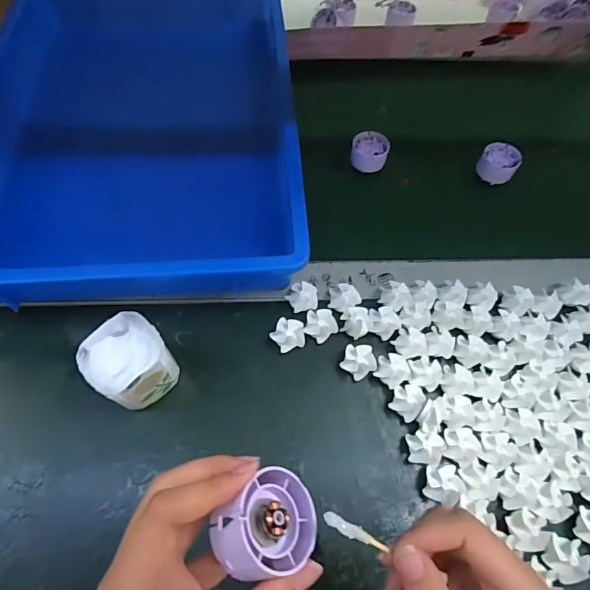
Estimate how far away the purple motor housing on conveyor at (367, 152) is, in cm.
53.4
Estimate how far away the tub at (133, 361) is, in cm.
37.4
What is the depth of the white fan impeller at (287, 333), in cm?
41.6
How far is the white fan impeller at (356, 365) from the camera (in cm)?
40.6
